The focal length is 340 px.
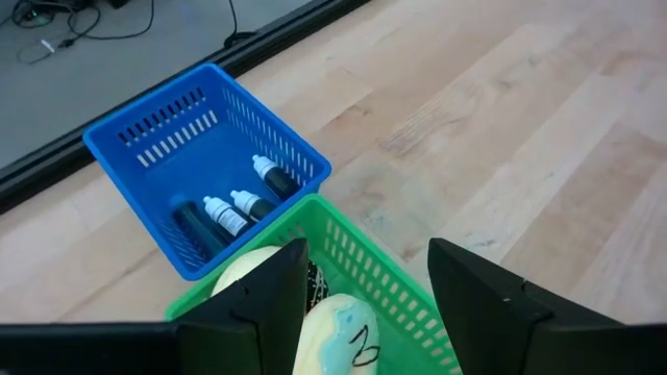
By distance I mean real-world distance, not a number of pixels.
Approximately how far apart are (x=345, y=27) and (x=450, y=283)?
0.37 meters

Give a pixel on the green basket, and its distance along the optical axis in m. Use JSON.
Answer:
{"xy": [388, 282], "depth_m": 0.200}

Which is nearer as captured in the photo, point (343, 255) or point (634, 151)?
point (343, 255)

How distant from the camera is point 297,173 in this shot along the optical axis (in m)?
0.26

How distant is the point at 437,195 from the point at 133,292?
0.793ft

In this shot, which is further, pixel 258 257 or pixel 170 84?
pixel 170 84

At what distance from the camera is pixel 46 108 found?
1.50 m

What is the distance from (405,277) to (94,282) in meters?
0.22

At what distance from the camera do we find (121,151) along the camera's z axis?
0.26m

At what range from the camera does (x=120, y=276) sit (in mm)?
247

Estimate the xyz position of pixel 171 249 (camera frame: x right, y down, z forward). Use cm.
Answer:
(-9.6, 3.4, 19.7)

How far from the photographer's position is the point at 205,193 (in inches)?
10.92

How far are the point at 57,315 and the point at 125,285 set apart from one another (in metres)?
0.05

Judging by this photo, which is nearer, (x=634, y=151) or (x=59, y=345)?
(x=59, y=345)

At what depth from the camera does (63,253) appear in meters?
0.26

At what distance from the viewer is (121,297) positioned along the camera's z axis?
0.24 m

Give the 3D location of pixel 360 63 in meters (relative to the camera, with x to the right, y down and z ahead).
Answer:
(0.025, -0.137, 0.361)

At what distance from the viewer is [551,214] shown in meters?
0.27
